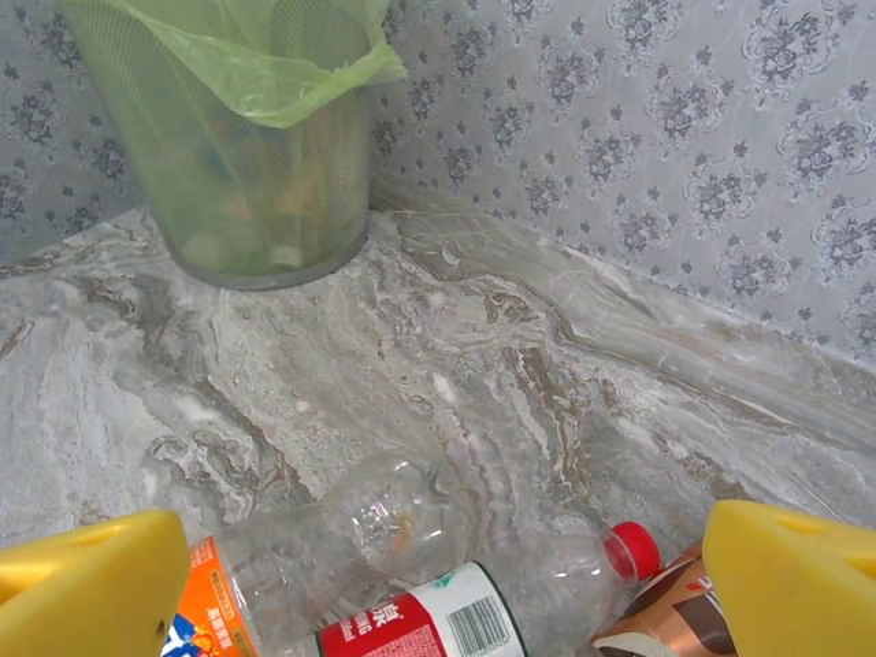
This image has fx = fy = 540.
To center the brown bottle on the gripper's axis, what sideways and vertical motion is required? 0.121 m right, then 0.182 m down
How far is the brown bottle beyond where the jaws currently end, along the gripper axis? about 0.114 m
